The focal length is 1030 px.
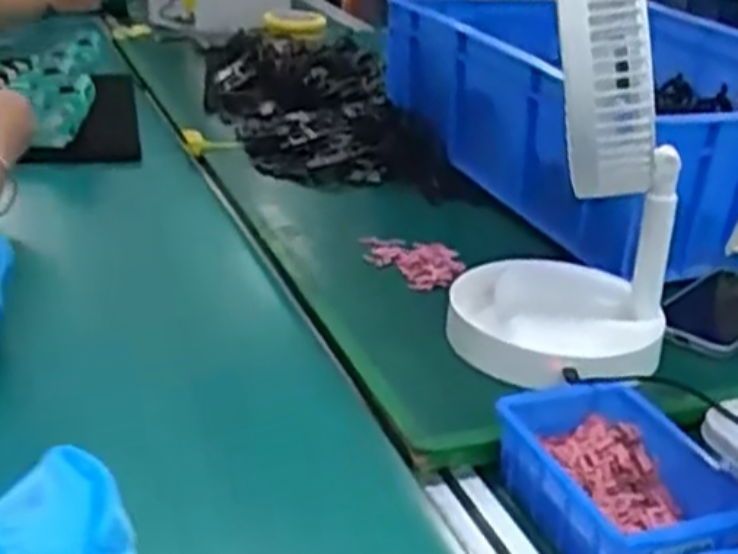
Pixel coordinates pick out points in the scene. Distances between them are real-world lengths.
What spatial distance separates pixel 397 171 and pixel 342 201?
0.06 metres

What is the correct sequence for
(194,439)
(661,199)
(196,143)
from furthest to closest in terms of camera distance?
1. (194,439)
2. (196,143)
3. (661,199)

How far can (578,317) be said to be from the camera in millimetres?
730

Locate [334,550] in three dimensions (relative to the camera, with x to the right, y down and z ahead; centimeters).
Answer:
(-4.6, 37.1, 139.9)

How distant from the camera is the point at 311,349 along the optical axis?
4.180 ft

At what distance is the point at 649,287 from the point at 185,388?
29.10 inches

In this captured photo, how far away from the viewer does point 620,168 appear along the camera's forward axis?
24.21 inches

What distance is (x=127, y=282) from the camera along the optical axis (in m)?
1.17

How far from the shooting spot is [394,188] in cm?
100.3

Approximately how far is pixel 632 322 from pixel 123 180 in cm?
56.6

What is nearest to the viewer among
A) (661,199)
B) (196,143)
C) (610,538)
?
(610,538)

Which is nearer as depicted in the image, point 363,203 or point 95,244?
point 363,203

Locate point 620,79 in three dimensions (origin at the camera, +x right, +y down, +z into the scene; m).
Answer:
(0.144, -0.113, 0.589)

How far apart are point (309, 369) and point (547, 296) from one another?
22.88 inches

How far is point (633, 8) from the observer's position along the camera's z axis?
0.57 meters

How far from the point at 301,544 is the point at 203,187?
0.57 meters

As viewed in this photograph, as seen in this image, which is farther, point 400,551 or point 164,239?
point 400,551

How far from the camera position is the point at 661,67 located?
1050 mm

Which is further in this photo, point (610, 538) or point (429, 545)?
point (429, 545)

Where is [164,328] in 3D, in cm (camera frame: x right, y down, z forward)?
(-24.3, 6.2, 123.5)

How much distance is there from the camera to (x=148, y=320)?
122.1cm

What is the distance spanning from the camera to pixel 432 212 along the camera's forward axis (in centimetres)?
96.6

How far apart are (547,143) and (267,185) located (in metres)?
0.29
